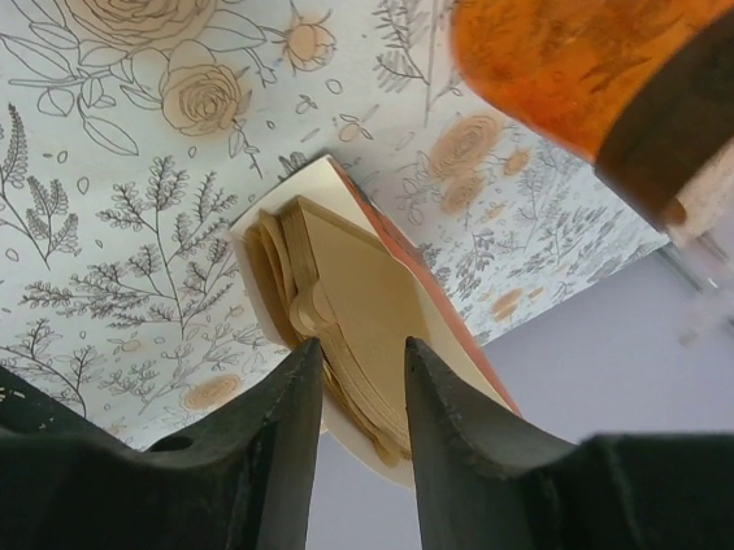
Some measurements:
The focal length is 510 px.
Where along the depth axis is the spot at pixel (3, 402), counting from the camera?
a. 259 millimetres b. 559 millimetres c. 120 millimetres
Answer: a. 259 millimetres
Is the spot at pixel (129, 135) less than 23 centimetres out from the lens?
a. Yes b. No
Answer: a. Yes
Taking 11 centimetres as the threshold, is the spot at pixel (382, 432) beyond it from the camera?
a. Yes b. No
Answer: a. Yes
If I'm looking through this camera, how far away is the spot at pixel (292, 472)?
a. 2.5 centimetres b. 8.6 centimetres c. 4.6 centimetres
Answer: b. 8.6 centimetres
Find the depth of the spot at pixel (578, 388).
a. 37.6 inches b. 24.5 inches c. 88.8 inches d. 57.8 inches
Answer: b. 24.5 inches
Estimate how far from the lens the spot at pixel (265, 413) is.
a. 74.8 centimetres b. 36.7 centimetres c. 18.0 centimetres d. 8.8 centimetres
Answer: d. 8.8 centimetres
